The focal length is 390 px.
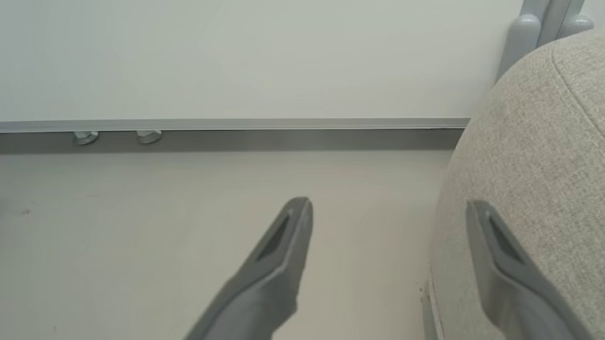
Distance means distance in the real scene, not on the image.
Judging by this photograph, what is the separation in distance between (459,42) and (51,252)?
56.2cm

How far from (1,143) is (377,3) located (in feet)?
2.079

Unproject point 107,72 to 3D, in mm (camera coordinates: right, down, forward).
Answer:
(-239, -121, 531)

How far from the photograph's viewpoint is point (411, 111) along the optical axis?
526mm

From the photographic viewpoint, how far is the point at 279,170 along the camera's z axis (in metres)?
0.590

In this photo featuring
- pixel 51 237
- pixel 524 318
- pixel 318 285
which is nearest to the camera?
pixel 524 318

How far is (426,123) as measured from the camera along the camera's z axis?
538mm

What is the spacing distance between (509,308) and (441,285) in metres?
0.218

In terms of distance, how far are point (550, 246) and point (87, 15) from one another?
520 millimetres

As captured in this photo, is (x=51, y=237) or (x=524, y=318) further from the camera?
(x=51, y=237)

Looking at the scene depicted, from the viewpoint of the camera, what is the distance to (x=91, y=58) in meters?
0.519

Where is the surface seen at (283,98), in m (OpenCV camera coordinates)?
(-0.023, -0.096, 0.534)

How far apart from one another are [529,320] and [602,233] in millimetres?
88

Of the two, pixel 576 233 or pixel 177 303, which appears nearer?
pixel 576 233

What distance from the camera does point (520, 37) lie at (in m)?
0.424

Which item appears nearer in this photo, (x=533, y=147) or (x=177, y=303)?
(x=533, y=147)

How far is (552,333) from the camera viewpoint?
0.063 m

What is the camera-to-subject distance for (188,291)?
0.464 meters

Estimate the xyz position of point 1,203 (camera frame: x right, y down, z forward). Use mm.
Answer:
(-406, 46, 594)

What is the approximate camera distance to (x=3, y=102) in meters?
0.576

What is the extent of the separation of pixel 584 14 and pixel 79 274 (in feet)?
2.193

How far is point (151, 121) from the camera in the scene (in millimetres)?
585

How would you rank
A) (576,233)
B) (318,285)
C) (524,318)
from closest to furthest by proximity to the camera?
1. (524,318)
2. (576,233)
3. (318,285)
